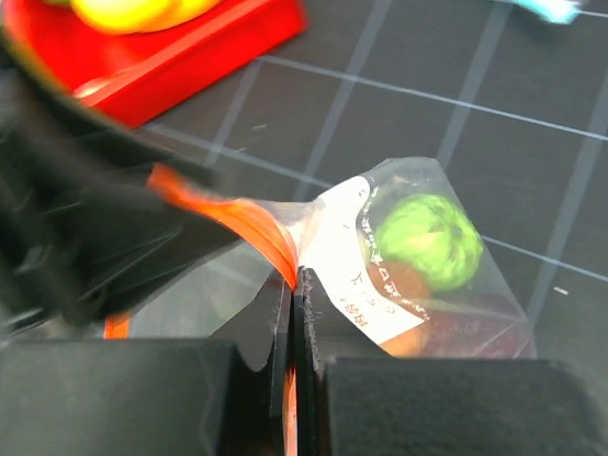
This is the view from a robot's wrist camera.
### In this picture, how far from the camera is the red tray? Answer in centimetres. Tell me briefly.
Along the camera's viewing axis, the red tray is 38.6 centimetres out.

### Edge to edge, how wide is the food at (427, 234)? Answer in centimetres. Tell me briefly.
The estimated width of the food at (427, 234) is 8.1 centimetres.

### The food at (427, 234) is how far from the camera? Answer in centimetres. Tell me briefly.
The estimated depth of the food at (427, 234) from the camera is 34.7 centimetres.

